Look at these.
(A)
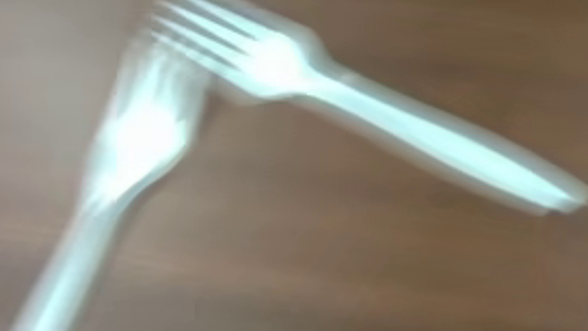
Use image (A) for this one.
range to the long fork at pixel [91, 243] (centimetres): 30.2
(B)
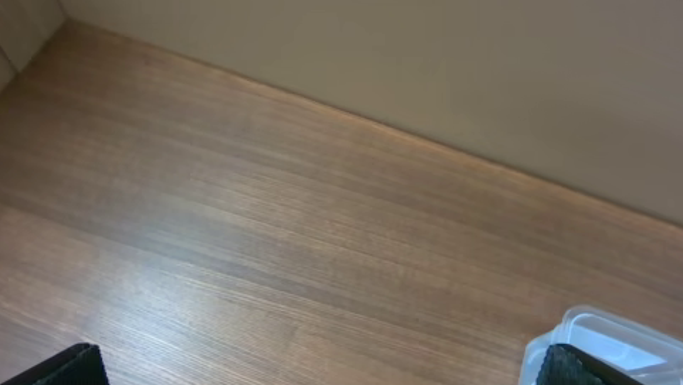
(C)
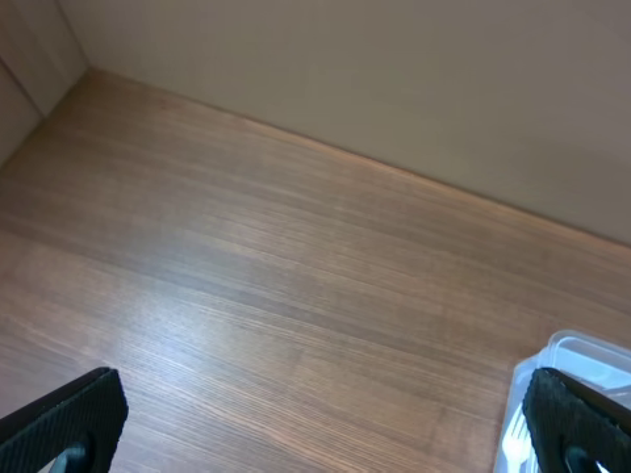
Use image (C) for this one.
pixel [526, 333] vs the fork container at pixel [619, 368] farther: pixel [526, 333]
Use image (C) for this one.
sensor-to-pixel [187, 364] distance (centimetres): 48.1
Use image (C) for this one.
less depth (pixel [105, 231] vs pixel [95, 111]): pixel [105, 231]
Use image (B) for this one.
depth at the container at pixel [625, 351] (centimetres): 44.4
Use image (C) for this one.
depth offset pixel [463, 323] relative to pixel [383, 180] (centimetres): -8.9
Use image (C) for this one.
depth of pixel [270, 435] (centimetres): 44.9
